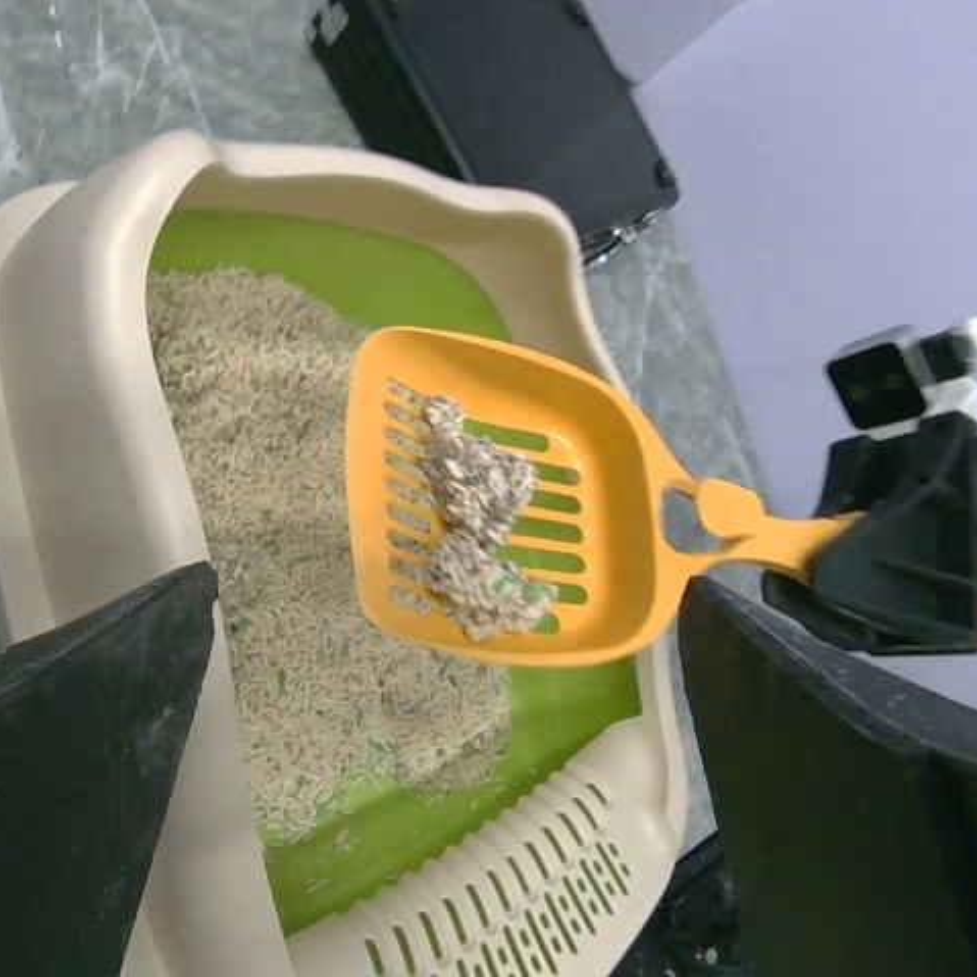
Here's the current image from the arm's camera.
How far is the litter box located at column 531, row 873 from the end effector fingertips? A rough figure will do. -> roughly 221 mm
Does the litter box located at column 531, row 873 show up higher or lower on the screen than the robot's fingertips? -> lower
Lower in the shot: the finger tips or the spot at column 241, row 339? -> the finger tips
